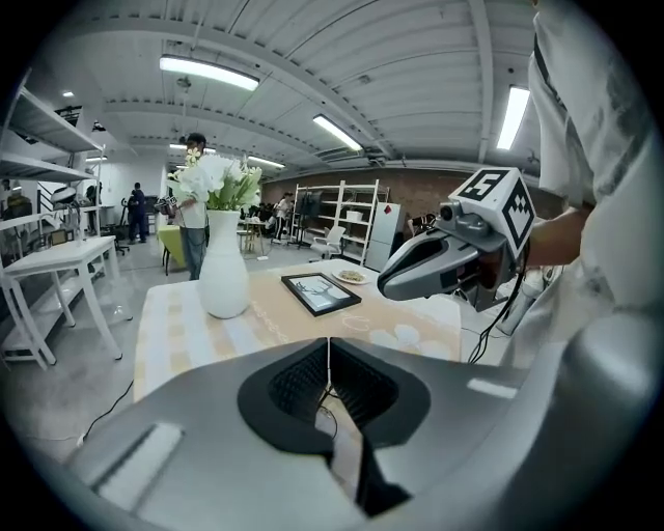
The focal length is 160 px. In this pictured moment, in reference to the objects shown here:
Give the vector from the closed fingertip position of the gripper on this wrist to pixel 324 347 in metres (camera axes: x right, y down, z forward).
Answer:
(-0.010, 0.007, -0.010)

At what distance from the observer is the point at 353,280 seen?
1.836 ft

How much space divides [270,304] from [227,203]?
235 millimetres

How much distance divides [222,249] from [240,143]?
16.837ft

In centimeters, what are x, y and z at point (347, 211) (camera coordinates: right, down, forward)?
(53.6, -133.0, 396.7)

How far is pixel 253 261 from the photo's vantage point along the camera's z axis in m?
2.848

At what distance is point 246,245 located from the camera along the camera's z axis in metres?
3.343

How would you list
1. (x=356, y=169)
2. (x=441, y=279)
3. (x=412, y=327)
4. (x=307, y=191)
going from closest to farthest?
(x=441, y=279) < (x=412, y=327) < (x=356, y=169) < (x=307, y=191)

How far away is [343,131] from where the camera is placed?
2.290 metres

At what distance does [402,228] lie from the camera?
10.954 feet

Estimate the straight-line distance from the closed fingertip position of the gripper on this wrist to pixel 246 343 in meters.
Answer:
0.201

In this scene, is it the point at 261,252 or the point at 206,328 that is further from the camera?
the point at 261,252

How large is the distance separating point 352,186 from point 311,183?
2.000 m

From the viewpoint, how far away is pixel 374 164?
3.602 meters

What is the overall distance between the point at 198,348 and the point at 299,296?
250mm

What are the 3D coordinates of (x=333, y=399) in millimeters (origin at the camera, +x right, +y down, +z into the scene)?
(9, 179, 162)

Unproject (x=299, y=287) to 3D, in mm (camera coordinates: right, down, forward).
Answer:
(-77, 75, 434)

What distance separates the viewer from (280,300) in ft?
1.229

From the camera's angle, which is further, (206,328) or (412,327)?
(412,327)

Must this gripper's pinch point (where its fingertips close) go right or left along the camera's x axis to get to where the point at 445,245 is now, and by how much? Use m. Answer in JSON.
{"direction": "right", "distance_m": 0.122}

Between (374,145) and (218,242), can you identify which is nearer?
(218,242)

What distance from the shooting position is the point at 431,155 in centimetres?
281.5

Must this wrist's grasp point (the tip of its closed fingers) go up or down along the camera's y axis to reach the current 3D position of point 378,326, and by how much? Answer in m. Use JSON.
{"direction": "down", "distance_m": 0.094}

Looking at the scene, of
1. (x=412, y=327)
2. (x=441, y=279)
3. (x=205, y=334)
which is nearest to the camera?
(x=441, y=279)

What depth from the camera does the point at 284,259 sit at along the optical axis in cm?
325.2

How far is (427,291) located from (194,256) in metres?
1.814

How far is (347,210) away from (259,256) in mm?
2542
